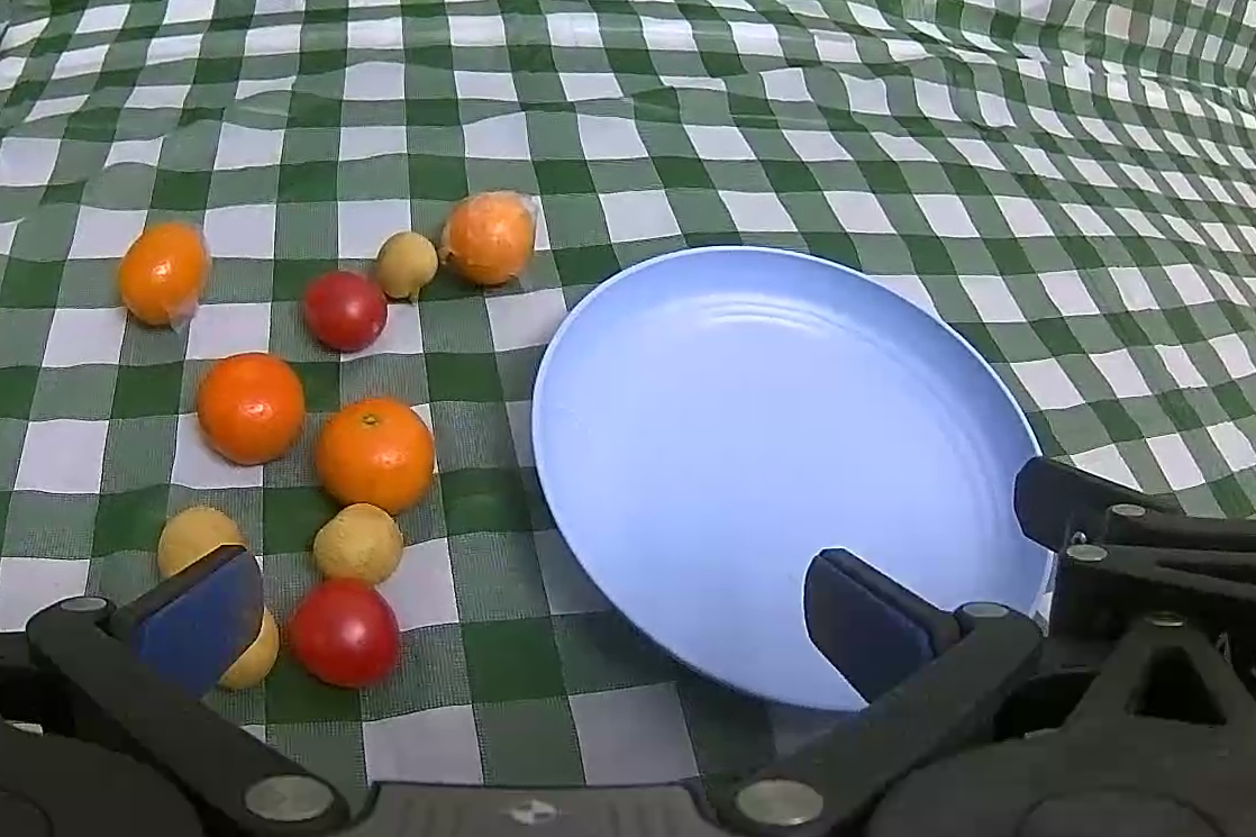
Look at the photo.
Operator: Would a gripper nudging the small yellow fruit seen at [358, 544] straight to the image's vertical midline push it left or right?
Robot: right
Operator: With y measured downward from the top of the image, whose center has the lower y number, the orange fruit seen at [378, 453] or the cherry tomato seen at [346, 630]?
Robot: the orange fruit
